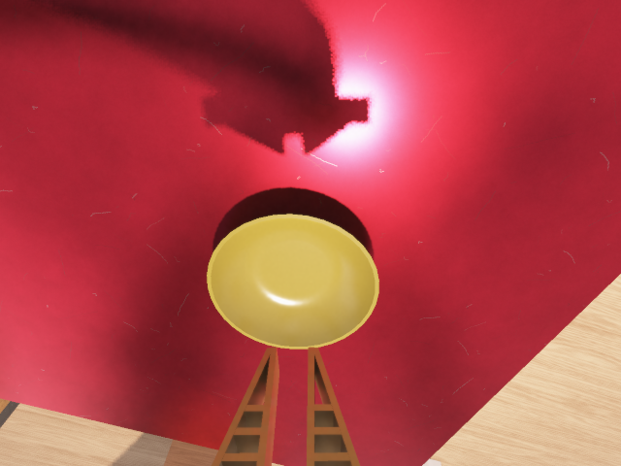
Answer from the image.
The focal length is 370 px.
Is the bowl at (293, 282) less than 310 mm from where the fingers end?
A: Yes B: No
A
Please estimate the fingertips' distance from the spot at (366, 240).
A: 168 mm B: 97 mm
A
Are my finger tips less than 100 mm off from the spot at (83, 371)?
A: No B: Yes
A
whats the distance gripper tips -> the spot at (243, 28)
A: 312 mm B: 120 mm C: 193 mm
C
